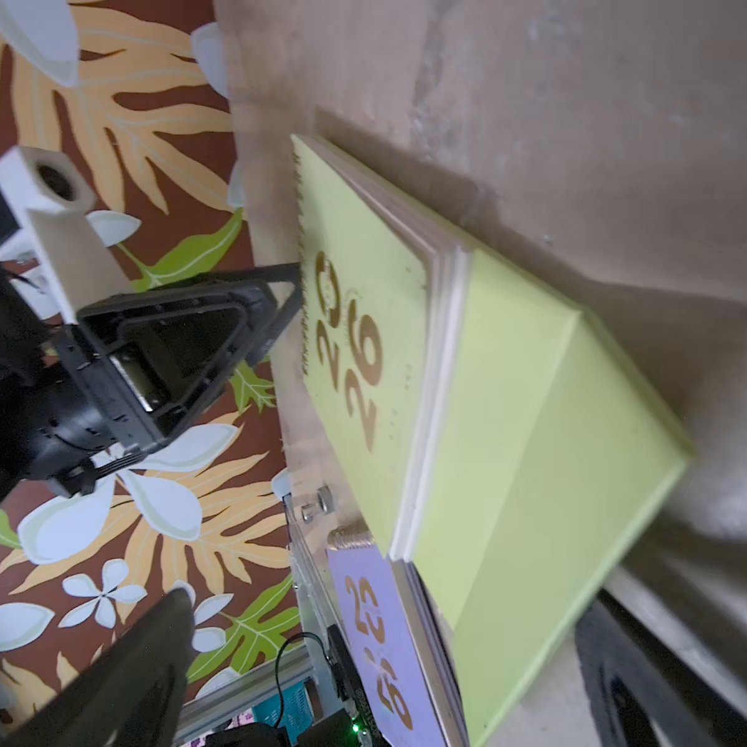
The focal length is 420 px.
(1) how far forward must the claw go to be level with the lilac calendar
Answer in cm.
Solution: 10.1
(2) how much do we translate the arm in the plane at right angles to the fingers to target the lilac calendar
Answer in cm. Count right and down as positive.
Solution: (-0.3, +16.1)
